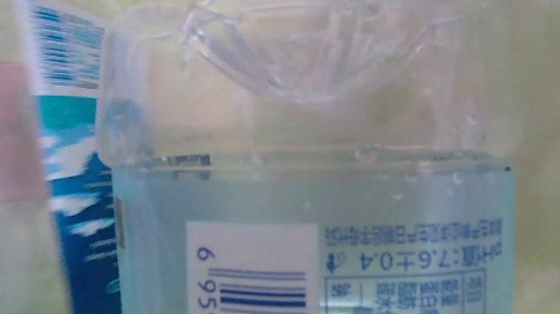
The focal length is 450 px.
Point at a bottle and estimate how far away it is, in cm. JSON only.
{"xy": [340, 224], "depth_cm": 5.3}
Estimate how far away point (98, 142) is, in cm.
11.2
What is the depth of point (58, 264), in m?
0.113
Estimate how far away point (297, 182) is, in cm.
5.3
